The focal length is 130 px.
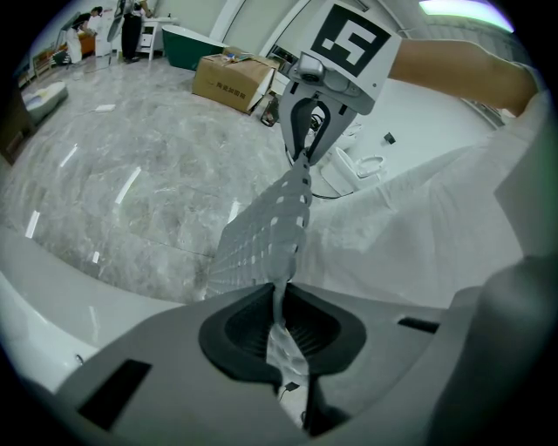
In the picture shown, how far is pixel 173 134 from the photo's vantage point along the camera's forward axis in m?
0.819

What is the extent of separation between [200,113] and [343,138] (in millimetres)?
2152

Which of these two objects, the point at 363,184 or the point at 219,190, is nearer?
the point at 219,190

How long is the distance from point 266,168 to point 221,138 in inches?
20.56

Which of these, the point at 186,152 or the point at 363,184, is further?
the point at 363,184

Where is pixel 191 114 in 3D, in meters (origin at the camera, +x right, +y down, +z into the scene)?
(-0.862, -1.074, 0.967)

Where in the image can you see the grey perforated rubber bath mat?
[266, 231]

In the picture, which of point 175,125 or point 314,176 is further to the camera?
point 314,176

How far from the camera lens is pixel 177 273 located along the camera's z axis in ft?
1.956

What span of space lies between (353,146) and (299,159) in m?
2.532

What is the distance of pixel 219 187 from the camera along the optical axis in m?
0.907

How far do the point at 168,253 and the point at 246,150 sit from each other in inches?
42.80

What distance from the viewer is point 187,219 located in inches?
28.38

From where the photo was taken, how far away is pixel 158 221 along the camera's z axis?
62.0 cm

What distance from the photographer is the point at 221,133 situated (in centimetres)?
108.4

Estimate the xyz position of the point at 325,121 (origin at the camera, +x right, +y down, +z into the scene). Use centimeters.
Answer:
(6.1, -12.5, 13.6)

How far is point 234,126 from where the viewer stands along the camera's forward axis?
120.8 centimetres

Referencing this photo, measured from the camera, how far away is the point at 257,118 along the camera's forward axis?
4.891ft
